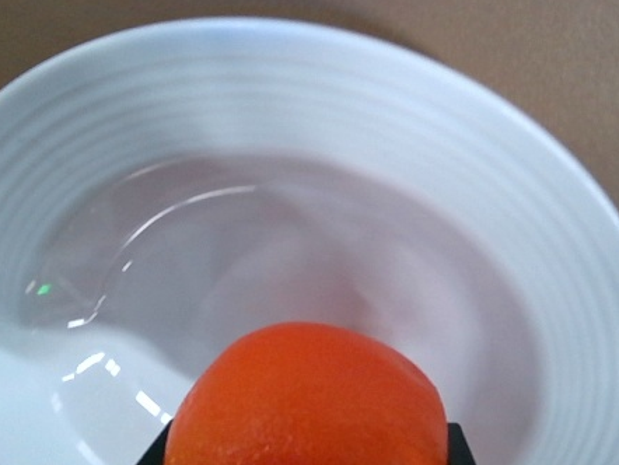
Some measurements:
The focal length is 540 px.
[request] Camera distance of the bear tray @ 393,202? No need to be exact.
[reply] Bear tray not visible.
[request] Find an orange. Give the pixel, then the depth in inches.
[reply] 305,454, 4 inches
[request] I want to know how far the plate @ 24,170 is from the camera. No need to be exact.
[reply] 6 inches.
